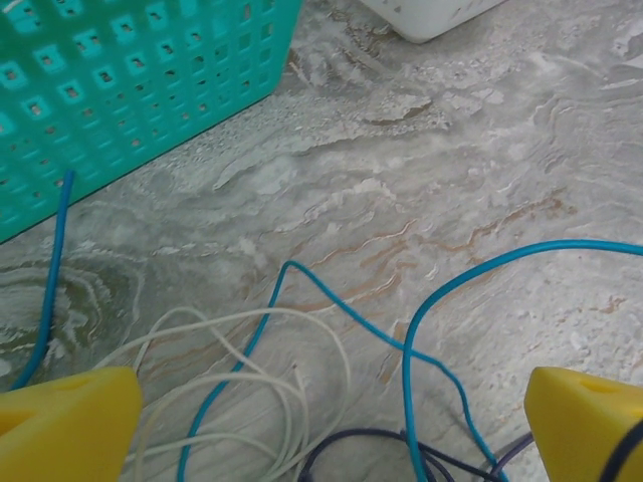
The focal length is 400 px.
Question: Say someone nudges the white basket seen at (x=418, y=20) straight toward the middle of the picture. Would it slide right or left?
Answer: Left

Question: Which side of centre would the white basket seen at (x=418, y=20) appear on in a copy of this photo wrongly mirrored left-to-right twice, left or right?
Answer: Right

